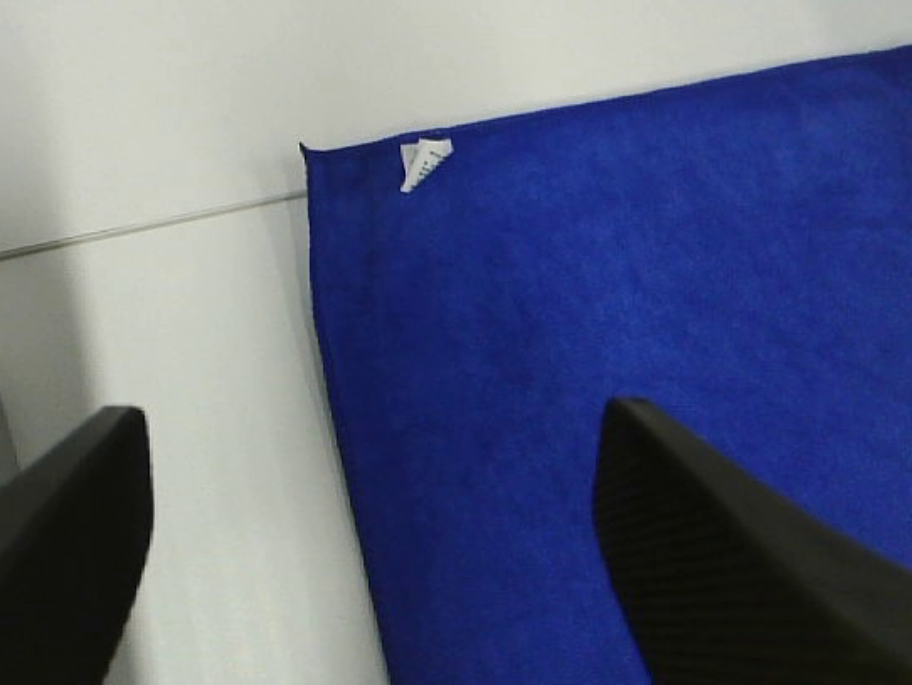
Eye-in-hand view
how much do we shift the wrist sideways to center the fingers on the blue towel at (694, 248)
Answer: right: 15.9 cm
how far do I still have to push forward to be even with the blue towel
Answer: ~27.0 cm
